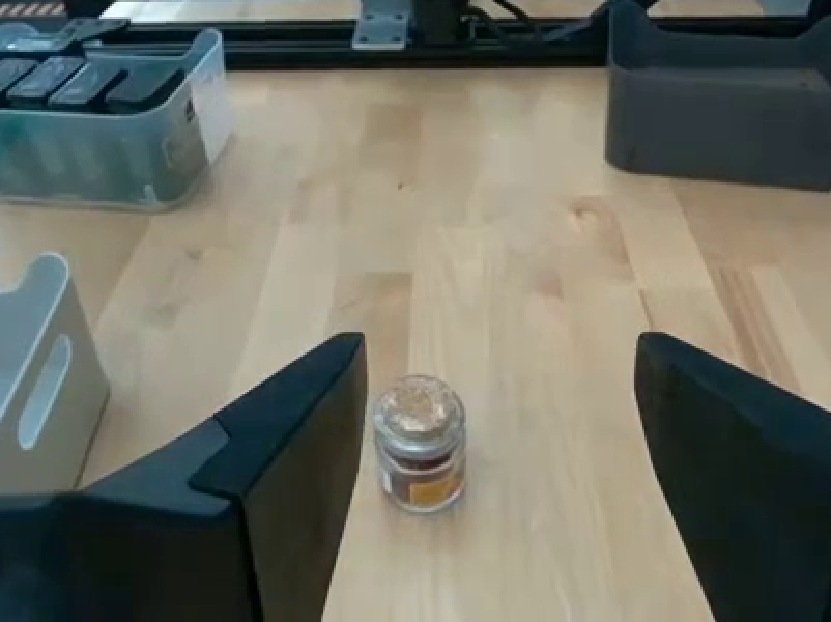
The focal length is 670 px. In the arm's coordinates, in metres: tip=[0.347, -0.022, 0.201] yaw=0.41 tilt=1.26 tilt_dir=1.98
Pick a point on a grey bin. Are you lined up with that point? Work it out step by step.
Grey bin: at (747, 110)
Going straight down, the gripper lands: below the picture
Gap right in the picture ≈ 0.200 m
Gap up in the picture ≈ 0.347 m
Picture right, in the arm's axes = (cos(yaw), sin(yaw)) = (cos(0.41), sin(0.41)) = (0.917, 0.399)
Picture up, in the arm's axes = (-sin(yaw), cos(yaw)) = (-0.399, 0.917)
Move = gap right · picture right + gap up · picture up = 0.200 · (0.917, 0.399) + 0.347 · (-0.399, 0.917) = (0.045, 0.398) m
Goal = tip + move = (0.347, -0.022) + (0.045, 0.398) = (0.392, 0.376) m
Length of the move = √(0.045² + 0.398²) = 0.401 m
Lined up (within 0.02 m)? 0.401 ≥ 0.02, so no
